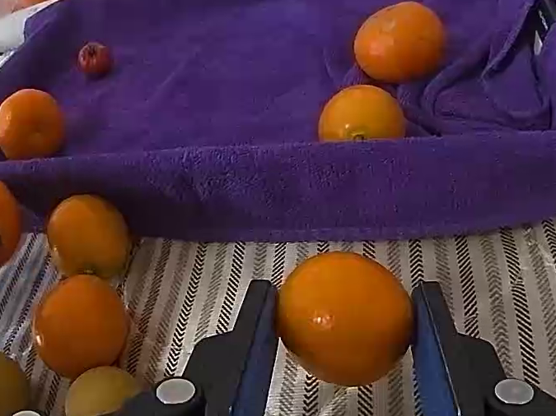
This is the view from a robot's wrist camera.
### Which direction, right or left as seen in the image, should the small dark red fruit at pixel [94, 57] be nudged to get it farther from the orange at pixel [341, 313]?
left

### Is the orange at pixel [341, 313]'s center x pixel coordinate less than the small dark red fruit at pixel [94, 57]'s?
no

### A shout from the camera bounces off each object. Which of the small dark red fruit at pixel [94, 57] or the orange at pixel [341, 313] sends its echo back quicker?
the orange

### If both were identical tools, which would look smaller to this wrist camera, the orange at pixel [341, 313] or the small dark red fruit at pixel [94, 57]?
the small dark red fruit

